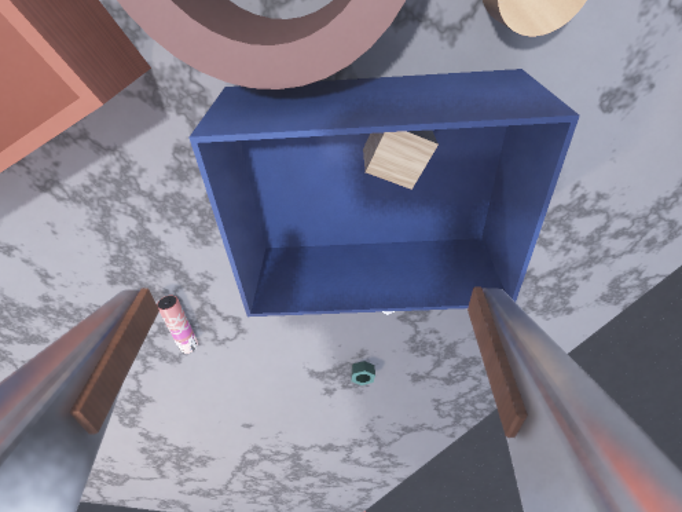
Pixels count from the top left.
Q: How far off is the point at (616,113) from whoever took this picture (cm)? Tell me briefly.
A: 19.4 cm, roughly.
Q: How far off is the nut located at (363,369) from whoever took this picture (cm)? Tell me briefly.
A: 32.3 cm, roughly.
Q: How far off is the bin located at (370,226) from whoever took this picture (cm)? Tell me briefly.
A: 23.5 cm, roughly.
